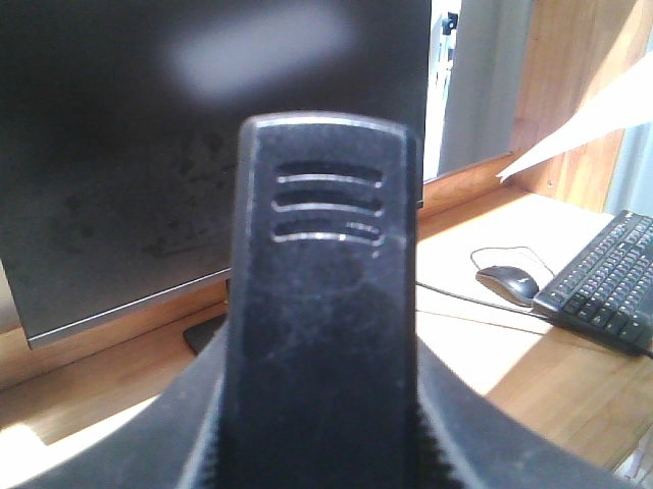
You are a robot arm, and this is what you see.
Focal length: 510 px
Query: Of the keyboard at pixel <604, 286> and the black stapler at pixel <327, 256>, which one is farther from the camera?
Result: The keyboard
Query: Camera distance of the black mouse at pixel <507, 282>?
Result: About 80.4 centimetres
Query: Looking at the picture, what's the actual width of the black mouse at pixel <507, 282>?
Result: About 5.4 centimetres
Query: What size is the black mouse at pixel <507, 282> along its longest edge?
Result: About 9.1 centimetres
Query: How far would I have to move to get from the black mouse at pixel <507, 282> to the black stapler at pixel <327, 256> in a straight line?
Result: About 79.1 centimetres
